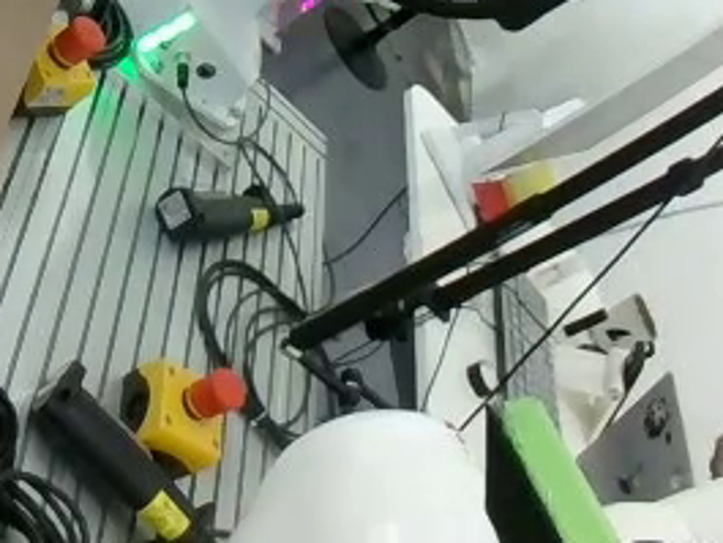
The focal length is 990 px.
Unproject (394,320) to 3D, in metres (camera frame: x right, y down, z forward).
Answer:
(0.035, 0.051, 1.029)

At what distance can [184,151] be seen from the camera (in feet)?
3.216

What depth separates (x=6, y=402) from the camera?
68.2 centimetres

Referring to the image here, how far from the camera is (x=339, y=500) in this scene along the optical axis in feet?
1.366

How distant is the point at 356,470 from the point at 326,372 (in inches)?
23.90

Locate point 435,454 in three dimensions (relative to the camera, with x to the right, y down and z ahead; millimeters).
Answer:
(34, 81, 435)

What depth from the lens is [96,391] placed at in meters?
0.774

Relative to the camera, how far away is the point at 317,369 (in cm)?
102.3

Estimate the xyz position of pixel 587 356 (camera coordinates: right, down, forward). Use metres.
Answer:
(0.300, 0.114, 1.286)

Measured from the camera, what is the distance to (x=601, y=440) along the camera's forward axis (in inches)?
42.00

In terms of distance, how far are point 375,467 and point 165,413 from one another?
37.3cm

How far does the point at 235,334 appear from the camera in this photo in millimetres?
939

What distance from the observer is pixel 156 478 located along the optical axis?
0.747 meters

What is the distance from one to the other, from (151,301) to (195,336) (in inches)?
2.29

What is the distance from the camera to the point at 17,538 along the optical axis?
2.191ft
